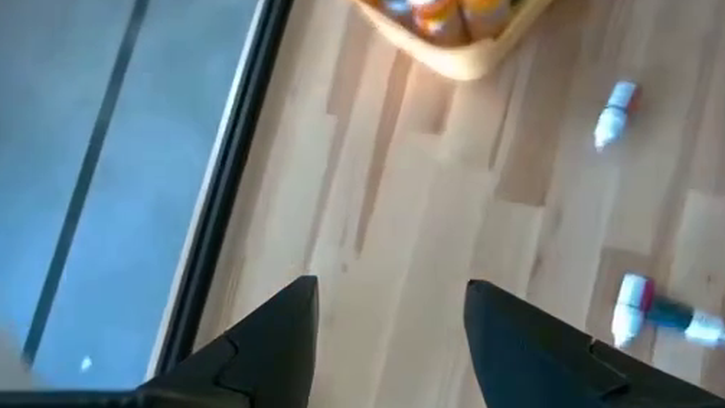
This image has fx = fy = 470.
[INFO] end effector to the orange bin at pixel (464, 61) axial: 0.274 m.
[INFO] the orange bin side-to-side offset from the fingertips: 0.070 m right.
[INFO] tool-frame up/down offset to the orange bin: 0.049 m up.
